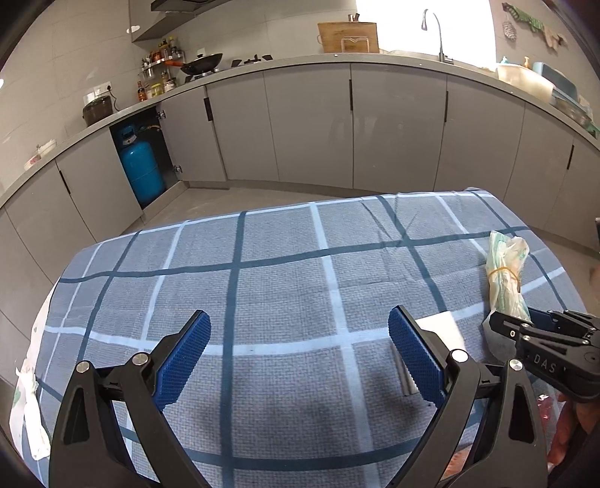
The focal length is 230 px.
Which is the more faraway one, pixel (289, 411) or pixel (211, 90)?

pixel (211, 90)

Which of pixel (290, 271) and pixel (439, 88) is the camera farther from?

pixel (439, 88)

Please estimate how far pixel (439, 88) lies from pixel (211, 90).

116.6 cm

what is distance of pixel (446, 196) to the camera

32.6 cm

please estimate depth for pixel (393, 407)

13.3 cm

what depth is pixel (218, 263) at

27.3 cm

